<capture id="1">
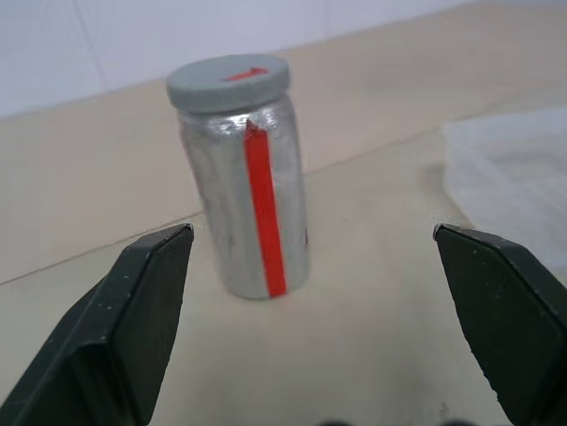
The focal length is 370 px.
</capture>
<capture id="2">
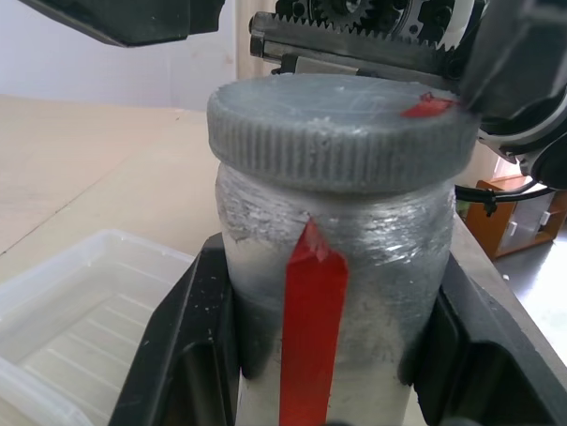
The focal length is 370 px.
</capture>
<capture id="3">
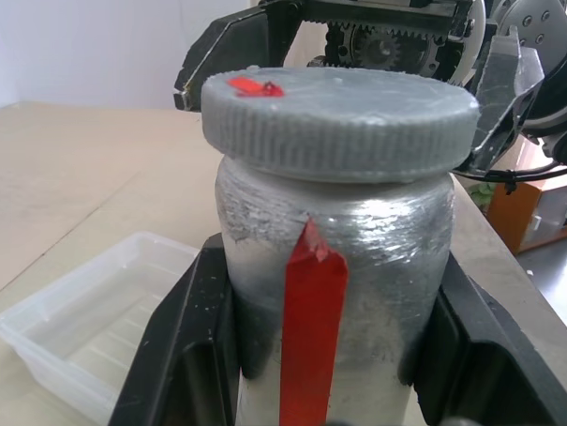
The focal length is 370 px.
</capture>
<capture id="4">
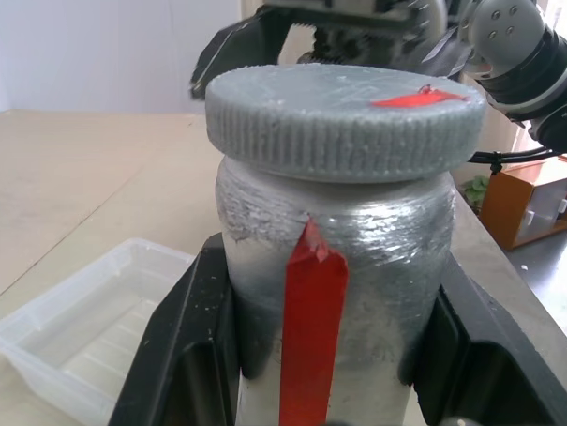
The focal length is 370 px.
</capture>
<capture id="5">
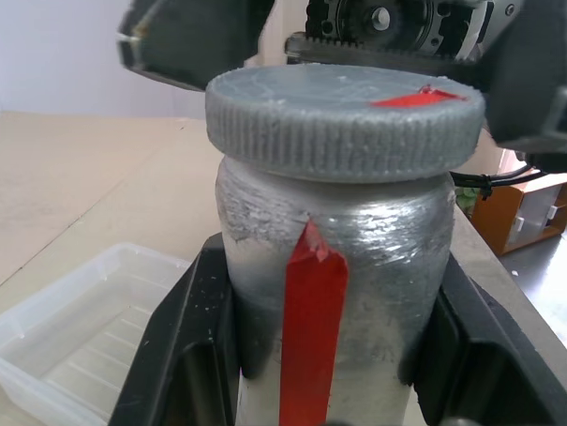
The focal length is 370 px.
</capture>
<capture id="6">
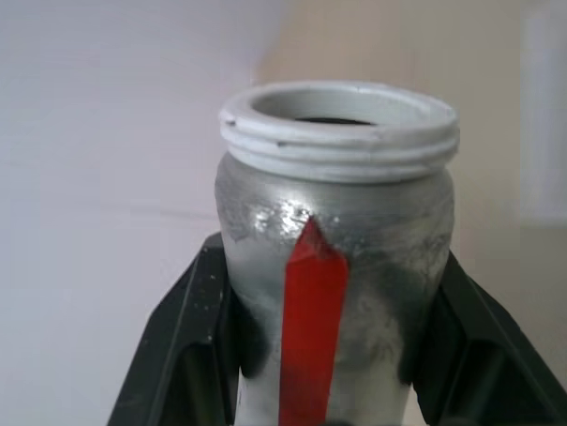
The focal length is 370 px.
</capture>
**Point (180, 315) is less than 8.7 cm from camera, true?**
Yes

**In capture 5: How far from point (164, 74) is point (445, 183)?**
About 5.4 cm

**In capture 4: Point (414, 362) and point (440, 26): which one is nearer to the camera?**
Point (414, 362)

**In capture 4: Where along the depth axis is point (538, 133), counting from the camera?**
About 30.7 cm

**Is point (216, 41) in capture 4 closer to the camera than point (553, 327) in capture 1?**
No

